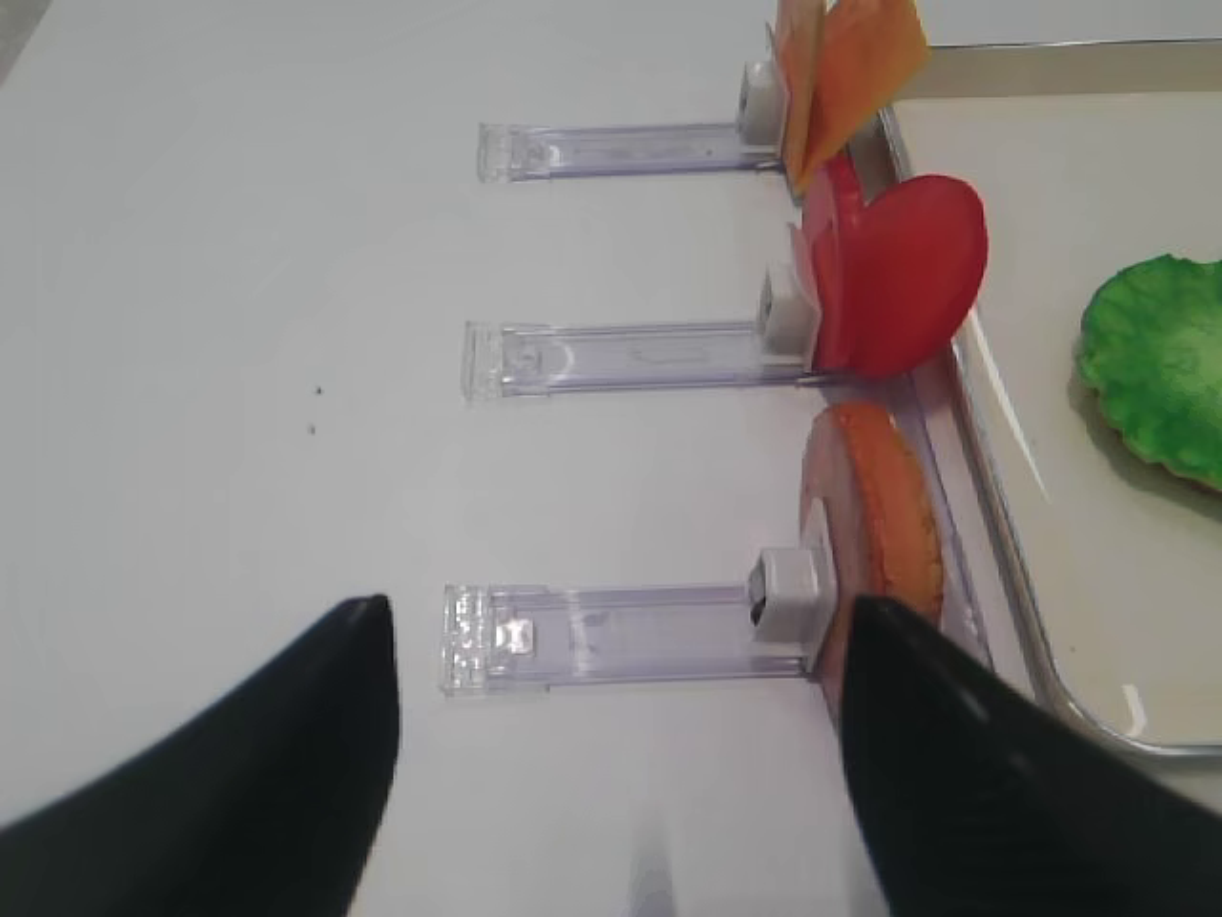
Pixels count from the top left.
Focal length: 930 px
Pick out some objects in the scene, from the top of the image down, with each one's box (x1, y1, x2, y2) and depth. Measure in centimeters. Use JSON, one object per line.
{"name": "orange toy cheese slice", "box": [785, 0, 930, 197], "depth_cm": 41.7}
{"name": "orange toy cheese slice", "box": [775, 0, 825, 176], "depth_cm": 42.2}
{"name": "white tray", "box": [892, 42, 1222, 755], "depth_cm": 46.3}
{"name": "clear plastic rail", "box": [477, 122, 779, 183], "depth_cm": 48.7}
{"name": "red toy tomato slice", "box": [802, 153, 863, 371], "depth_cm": 35.0}
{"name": "red toy tomato slice", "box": [842, 176, 989, 376], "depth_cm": 34.9}
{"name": "green toy lettuce", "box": [1077, 254, 1222, 489], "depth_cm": 37.4}
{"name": "clear plastic rail", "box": [462, 321, 817, 401], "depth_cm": 40.5}
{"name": "clear plastic rail", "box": [439, 585, 806, 695], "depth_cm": 32.8}

